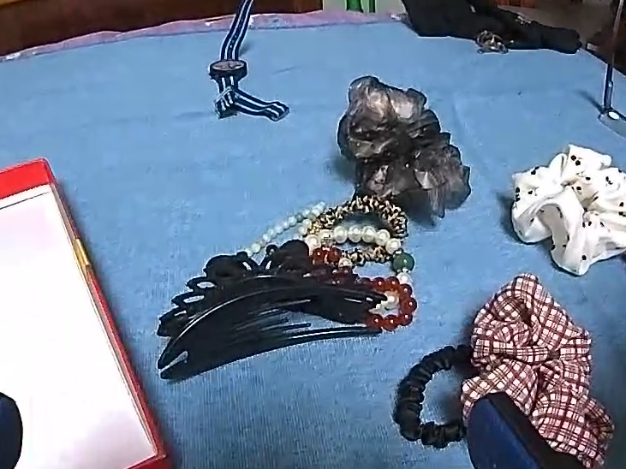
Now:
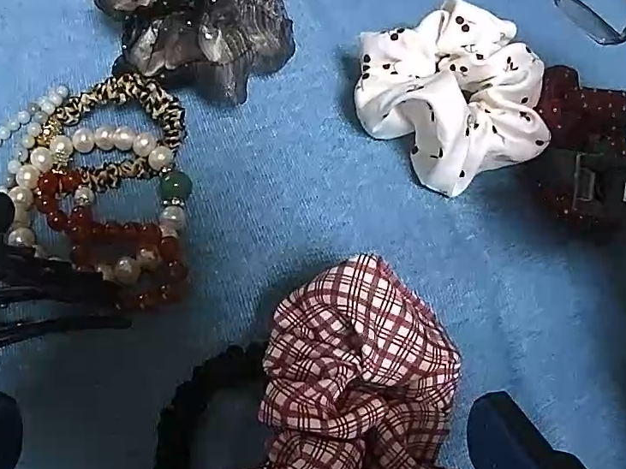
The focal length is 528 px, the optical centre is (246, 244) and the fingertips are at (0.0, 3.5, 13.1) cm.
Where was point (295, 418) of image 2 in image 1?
[495, 357]
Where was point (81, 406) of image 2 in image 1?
[345, 379]
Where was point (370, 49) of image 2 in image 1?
[519, 183]
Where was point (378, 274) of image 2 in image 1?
[538, 283]
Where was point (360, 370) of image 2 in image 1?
[532, 334]
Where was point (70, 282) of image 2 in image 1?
[349, 297]
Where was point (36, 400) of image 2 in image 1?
[312, 376]
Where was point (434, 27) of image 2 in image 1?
[558, 165]
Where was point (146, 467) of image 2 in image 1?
[388, 414]
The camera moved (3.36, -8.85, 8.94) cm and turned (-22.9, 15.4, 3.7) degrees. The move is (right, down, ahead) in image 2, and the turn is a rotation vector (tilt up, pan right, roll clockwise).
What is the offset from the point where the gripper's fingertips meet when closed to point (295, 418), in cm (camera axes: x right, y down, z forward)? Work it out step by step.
In image 1: (495, 357)
Lens distortion: large, but it has little effect on this depth
With the camera's turn undone = (495, 357) rotated by (22.9, -15.4, -3.7) degrees = (336, 131)
Disparity in y = 131 - 418 = -287 px
Pixels from centre = 131 - 244 = -113 px
Depth = (focal length · move down - pixels from centre · move ahead) / disparity = (528 · (-8.85) - (-113) · 8.94) / (-287) = (-4672.8 - (-1010.22)) / (-287) = -3662.58 / (-287) = 12.8 cm
Right of the camera ≈ 1.2 cm
Down from the camera ≈ 4.4 cm
Offset = (right, down, depth) - fingertips = (1.2, 4.4, 12.8) - (0.0, 3.5, 13.1) = (1.2, 0.9, -0.3) cm
If I closed now, would that point be between the fingertips? yes
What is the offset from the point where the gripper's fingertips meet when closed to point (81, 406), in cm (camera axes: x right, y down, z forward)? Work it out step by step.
In image 1: (345, 379)
Lens distortion: large, but it has little effect on this depth
With the camera's turn undone = (345, 379) rotated by (22.9, -15.4, -3.7) degrees = (201, 161)
Disparity in y = 161 - 406 = -245 px
Pixels from centre = 161 - 244 = -83 px
Depth = (focal length · move down - pixels from centre · move ahead) / disparity = (528 · (-8.85) - (-83) · 8.94) / (-245) = (-4672.8 - (-742.02)) / (-245) = -3930.78 / (-245) = 16.0 cm
Right of the camera ≈ -5.4 cm
Down from the camera ≈ 5.3 cm
Offset = (right, down, depth) - fingertips = (-5.4, 5.3, 16.0) - (0.0, 3.5, 13.1) = (-5.4, 1.8, 2.9) cm
If I closed now, would that point be between the fingertips? no
